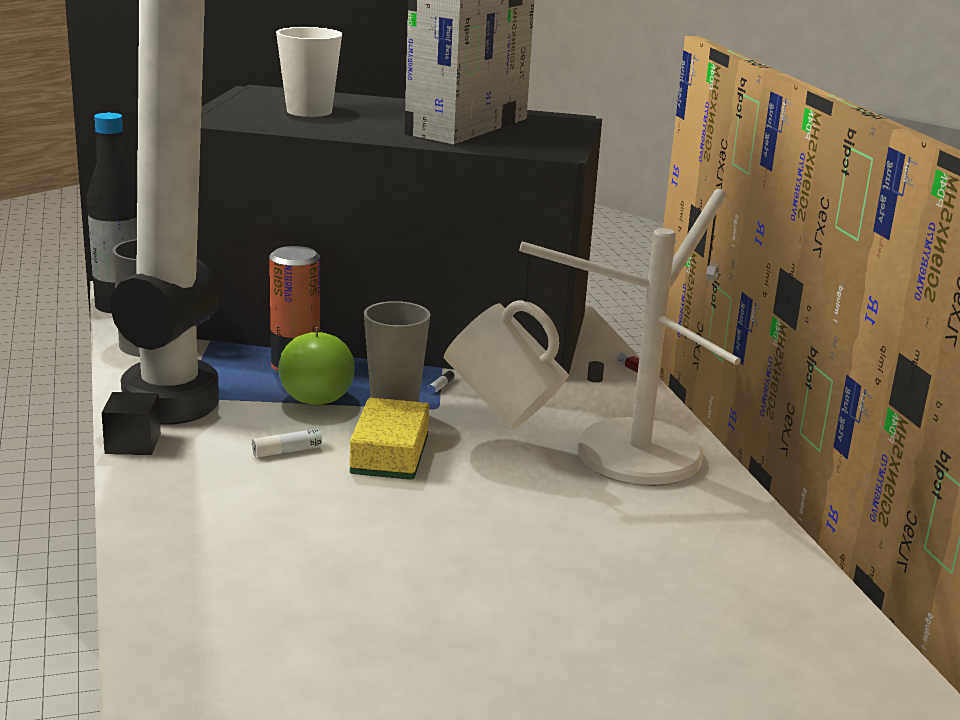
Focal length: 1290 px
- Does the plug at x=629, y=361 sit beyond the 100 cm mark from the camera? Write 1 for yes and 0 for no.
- 1
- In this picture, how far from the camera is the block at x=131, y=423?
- The estimated depth of the block at x=131, y=423 from the camera is 120 cm.
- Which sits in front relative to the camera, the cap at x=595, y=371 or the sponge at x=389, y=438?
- In this photo, of the cap at x=595, y=371 and the sponge at x=389, y=438, the one closer to the camera is the sponge.
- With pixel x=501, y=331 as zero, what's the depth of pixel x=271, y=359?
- The additional distance from the camera to pixel x=271, y=359, beyond pixel x=501, y=331, is 19 cm.
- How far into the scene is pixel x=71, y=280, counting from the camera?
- Pixel x=71, y=280 lies at roughly 402 cm from the camera.
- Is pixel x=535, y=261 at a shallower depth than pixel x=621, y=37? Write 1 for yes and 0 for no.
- 1
